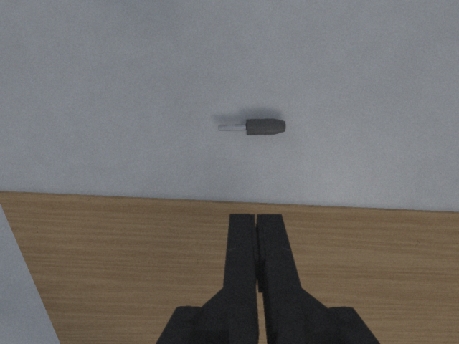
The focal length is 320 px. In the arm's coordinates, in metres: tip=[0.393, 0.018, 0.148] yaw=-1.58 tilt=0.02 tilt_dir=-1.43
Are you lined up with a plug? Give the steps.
Plug: pixel (257, 127)
Where the gripper would land: (242, 128)
Gap right in the image ~ 0.008 m
Gap up in the image ~ 0.006 m
Image right, in the arm's axes = (cos(yaw), sin(yaw)) = (cos(-1.58), sin(-1.58)) = (-0.009, -1.000)
Image up, in the arm's axes = (-sin(yaw), cos(yaw)) = (1.000, -0.009)
Move = gap right * image right + gap up * image up = 0.008 * (-0.009, -1.000) + 0.006 * (1.000, -0.009) = (0.006, -0.008) m
Goal = tip + move = (0.393, 0.018) + (0.006, -0.008) = (0.399, 0.010) m
Distance to move = sqrt(0.006**2 + (-0.008)**2) = 0.010 m
Lined up (within 0.02 m)? 0.010 < 0.02, so yes
